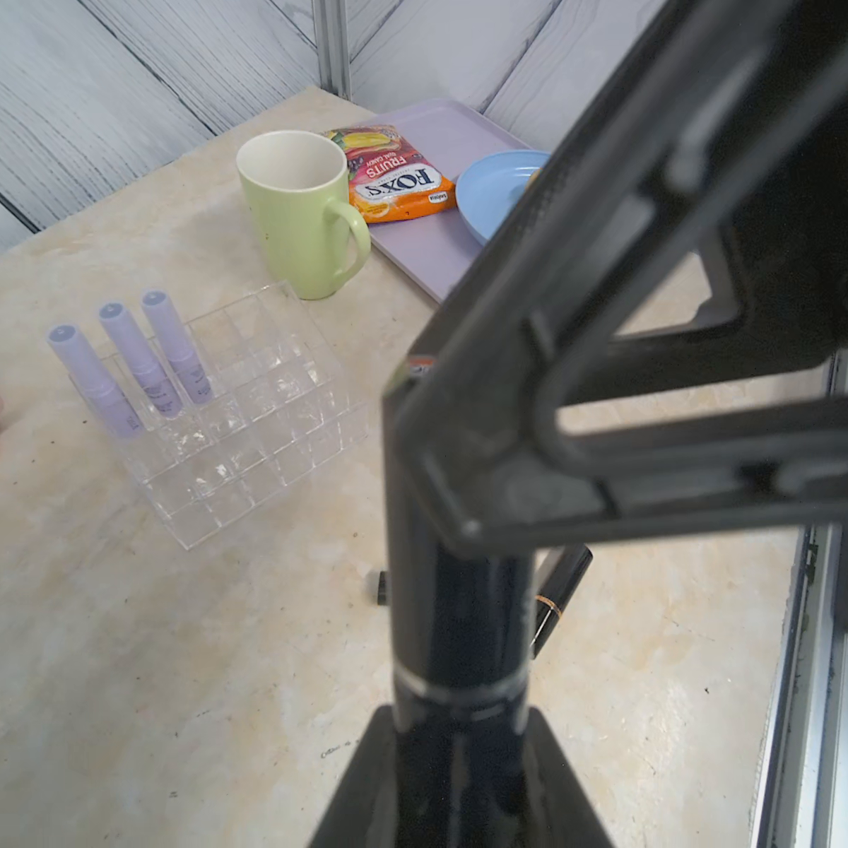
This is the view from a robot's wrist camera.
- Set the gripper width for the green mug: how wide is it? Round it.
- The green mug is approximately 7 cm in width.
- Estimate depth: the green mug. Round it.
- The green mug is at a depth of 40 cm.
